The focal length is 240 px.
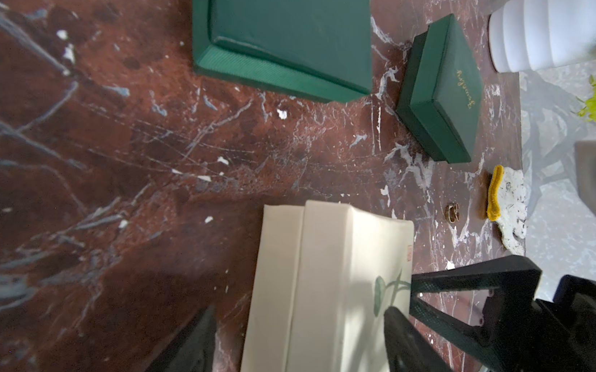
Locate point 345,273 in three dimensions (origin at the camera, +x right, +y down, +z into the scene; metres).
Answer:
(0.017, 0.029, 0.086)

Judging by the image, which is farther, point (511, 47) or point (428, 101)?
point (511, 47)

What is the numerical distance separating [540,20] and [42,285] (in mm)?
536

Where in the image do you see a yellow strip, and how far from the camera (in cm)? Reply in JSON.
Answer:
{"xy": [495, 198], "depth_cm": 35.0}

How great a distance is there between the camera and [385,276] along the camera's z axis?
110 mm

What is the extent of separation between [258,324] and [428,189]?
0.678ft

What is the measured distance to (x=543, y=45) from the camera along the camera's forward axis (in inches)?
13.09

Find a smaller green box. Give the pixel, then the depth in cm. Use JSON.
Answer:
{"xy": [443, 91], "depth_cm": 17.9}

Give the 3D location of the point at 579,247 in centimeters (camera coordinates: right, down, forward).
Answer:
(58.7, 12.0, 49.8)

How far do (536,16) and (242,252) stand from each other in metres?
0.480

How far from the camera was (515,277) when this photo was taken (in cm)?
13.6

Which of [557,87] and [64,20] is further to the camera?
[557,87]

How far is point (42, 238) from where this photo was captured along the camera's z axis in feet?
0.255

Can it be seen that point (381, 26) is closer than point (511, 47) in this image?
Yes

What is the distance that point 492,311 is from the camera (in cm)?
14.7

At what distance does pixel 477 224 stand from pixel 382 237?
30.7 cm

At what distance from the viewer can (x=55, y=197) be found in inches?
3.13

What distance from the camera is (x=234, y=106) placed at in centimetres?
11.7

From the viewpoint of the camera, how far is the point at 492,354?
147mm
